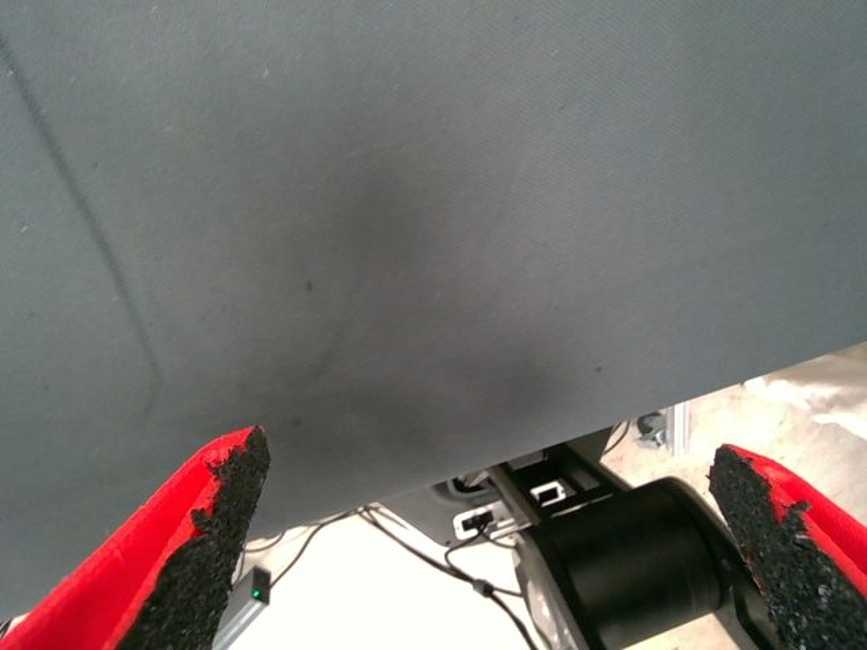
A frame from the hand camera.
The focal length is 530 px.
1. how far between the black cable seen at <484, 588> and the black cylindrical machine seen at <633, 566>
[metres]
0.265 meters.
